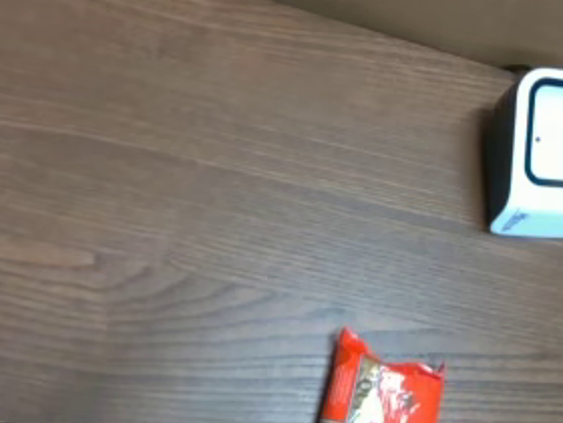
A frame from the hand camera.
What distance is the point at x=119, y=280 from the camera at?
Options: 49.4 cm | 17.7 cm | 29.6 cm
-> 49.4 cm
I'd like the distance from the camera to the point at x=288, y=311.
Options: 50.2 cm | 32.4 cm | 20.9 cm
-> 50.2 cm
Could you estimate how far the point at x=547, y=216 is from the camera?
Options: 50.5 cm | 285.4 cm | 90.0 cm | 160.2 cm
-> 50.5 cm
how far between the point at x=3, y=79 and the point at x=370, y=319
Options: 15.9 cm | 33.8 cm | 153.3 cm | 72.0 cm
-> 33.8 cm
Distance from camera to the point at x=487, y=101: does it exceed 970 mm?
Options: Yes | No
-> No
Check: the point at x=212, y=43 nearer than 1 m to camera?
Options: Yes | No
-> Yes
